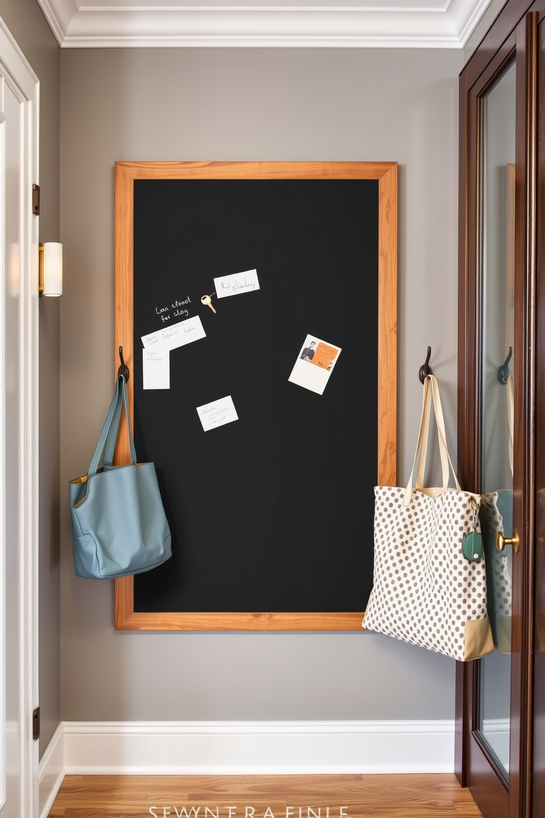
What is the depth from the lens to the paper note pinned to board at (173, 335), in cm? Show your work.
Opposite edges: (144, 348), (202, 325)
True size parallel to the image plane ≈ 21.6 cm
Size in the image = sqrt((202 - 144)^2 + (348 - 325)^2) = 62 px
Focal length ≈ 580 px
Depth = focal length * true size / size in the image = 580 * 21.6 / 62 = 202.1 cm
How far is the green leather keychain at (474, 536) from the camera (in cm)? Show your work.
Opposite edges: (472, 497), (472, 562)
True size parallel to the image plane ≈ 18.7 cm
Size in the image = 562 - 497 = 65 px
Depth = focal length * true size / size in the image = 580 * 18.7 / 65 = 166.9 cm
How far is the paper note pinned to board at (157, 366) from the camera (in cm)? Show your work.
Opposite edges: (156, 350), (156, 389)
True size parallel to the image plane ≈ 13.6 cm
Size in the image = 389 - 350 = 39 px
Depth = focal length * true size / size in the image = 580 * 13.6 / 39 = 202.3 cm
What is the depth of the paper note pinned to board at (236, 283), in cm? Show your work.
Opposite edges: (215, 288), (258, 279)
True size parallel to the image plane ≈ 15.2 cm
Size in the image = sqrt((258 - 215)^2 + (288 - 279)^2) = 44 px
Depth = focal length * true size / size in the image = 580 * 15.2 / 44 = 200.4 cm
